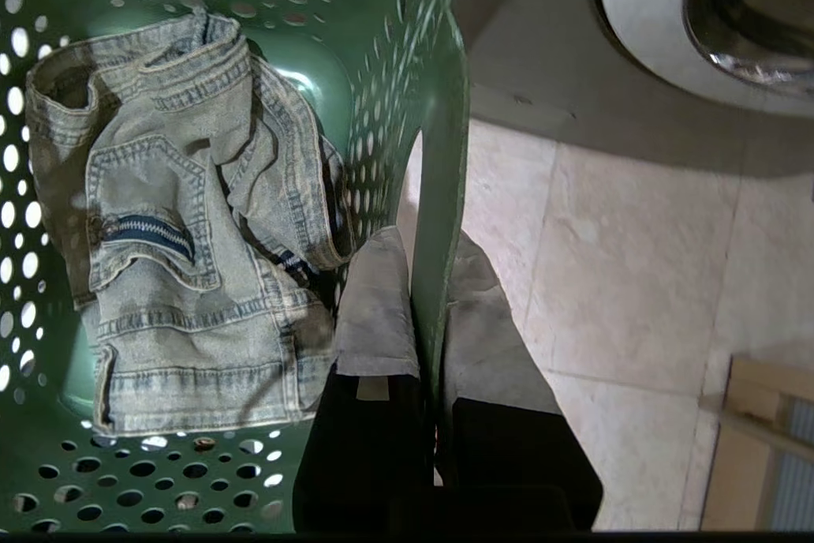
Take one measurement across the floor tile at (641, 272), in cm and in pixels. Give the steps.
Actual size ~ 34.4 cm
Edges: (539, 254), (720, 287)
Size in pixels = sqrt((720 - 539)**2 + (287 - 254)**2) = 184 px
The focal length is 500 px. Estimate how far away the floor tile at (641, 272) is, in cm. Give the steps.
Depth = focal length * actual size / size in pixels = 500 * 34.4 / 184 = 93.5 cm
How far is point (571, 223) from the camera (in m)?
0.885
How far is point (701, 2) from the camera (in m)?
0.385
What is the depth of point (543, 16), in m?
0.457
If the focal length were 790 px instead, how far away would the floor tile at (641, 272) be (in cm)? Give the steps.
Depth = focal length * actual size / size in pixels = 790 * 34.4 / 184 = 147.7 cm
